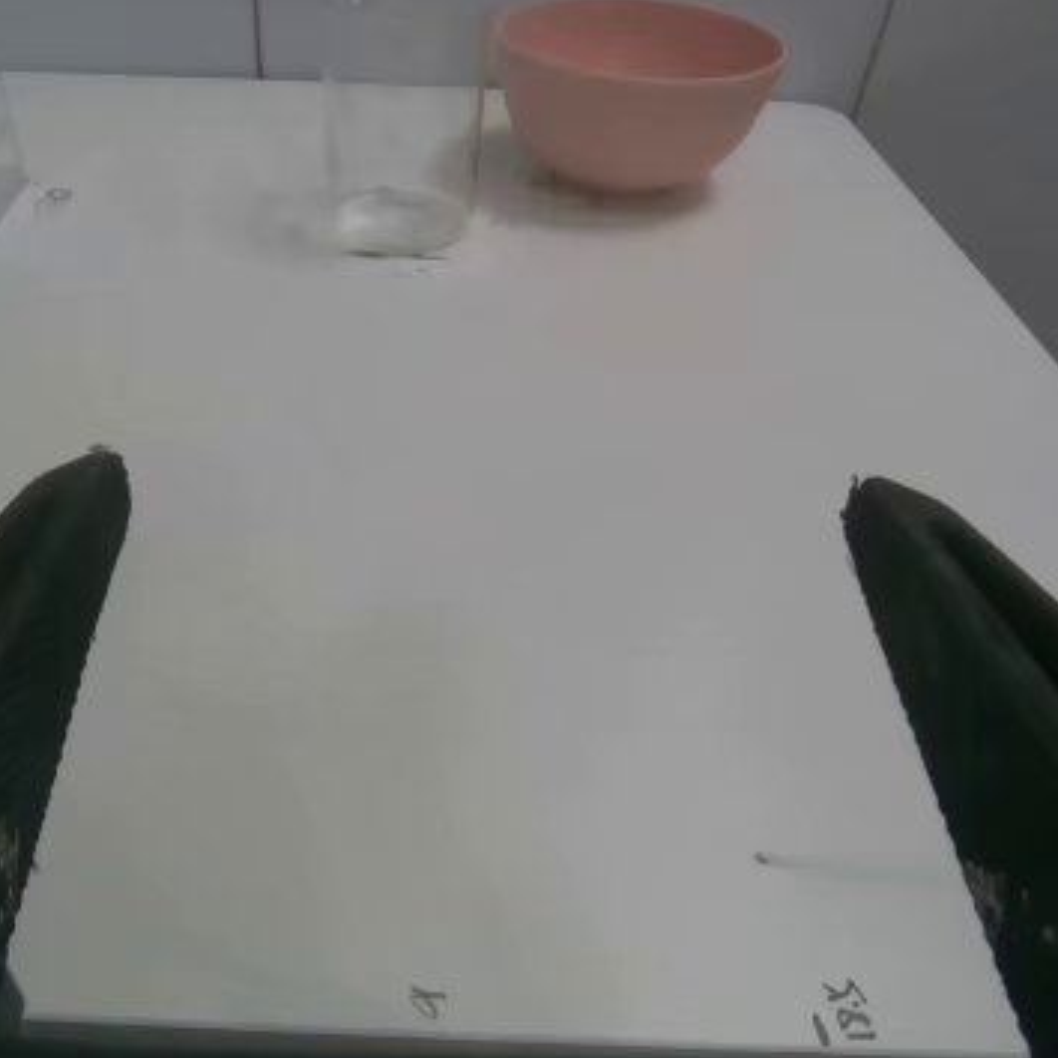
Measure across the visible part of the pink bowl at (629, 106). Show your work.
Physical span: about 12.5 cm
Opposite edges: (506, 94), (766, 94)
Span in pixels = 766 - 506 = 260 px
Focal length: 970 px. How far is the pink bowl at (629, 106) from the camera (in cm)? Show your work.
Distance from the camera = focal length * physical span / span in pixels = 970 * 12.5 / 260 = 46.6 cm
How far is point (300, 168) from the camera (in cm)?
54.2
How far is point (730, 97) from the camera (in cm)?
45.2
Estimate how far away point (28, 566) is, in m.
0.098
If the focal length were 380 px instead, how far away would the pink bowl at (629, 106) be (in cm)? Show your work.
Distance from the camera = focal length * physical span / span in pixels = 380 * 12.5 / 260 = 18.3 cm
